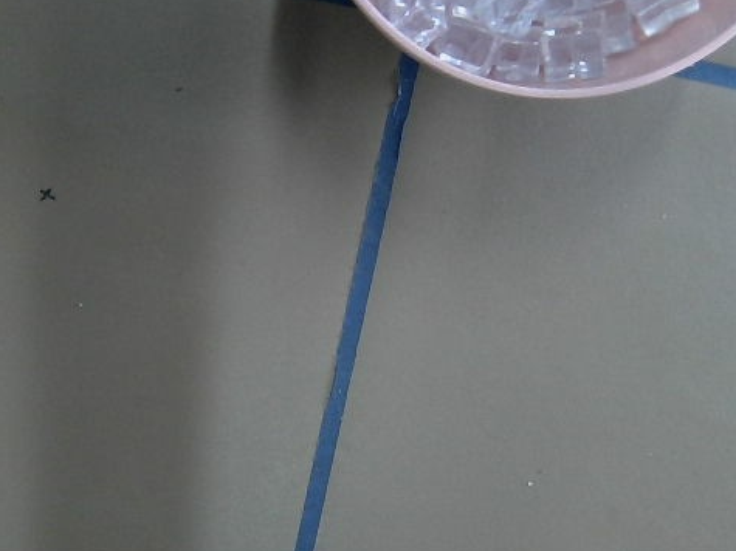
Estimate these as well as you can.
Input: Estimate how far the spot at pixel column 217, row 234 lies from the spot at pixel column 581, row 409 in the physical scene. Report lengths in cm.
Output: 21.4 centimetres
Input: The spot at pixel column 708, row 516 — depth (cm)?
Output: 40.2 centimetres
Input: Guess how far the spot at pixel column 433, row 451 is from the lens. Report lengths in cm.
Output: 38.7 centimetres
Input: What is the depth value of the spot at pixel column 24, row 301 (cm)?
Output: 36.1 centimetres
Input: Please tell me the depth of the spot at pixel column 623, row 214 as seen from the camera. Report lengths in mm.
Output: 380 millimetres
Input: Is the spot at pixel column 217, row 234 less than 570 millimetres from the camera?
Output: yes
